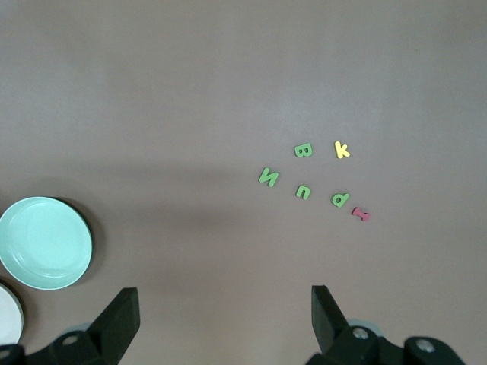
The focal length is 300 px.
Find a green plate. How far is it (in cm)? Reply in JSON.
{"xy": [44, 235], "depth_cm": 61.6}
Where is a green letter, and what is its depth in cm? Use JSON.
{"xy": [264, 178], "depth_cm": 58.8}
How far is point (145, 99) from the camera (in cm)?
57.8
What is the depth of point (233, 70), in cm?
56.4
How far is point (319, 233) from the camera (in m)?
0.602
